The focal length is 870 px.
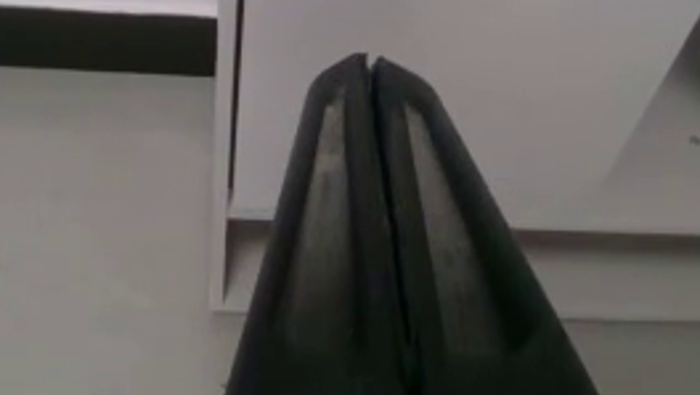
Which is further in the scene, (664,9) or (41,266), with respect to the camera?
(41,266)

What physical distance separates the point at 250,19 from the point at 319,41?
0.041m

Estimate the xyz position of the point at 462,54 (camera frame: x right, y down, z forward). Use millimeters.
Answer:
(63, -83, 492)

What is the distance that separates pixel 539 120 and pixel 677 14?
105mm

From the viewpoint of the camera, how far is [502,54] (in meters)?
0.495

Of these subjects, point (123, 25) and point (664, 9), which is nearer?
point (664, 9)

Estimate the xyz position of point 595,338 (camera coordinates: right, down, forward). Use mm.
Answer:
(209, 120, 764)

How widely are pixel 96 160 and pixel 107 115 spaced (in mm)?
50

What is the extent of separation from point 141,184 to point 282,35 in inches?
13.29

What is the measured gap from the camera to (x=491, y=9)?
468 mm

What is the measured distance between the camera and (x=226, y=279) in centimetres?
69.5

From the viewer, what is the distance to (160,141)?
2.568 ft

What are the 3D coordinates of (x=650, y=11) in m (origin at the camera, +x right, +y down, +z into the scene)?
(0.166, -0.104, 0.478)

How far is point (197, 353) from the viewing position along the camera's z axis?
693 millimetres

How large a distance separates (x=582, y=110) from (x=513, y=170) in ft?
0.219

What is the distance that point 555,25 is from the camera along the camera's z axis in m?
0.481

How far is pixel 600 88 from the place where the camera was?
0.524 metres

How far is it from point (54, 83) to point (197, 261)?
0.235 meters

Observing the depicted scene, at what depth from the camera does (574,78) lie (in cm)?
51.6

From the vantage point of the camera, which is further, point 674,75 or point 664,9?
point 674,75

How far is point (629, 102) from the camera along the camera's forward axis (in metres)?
0.537
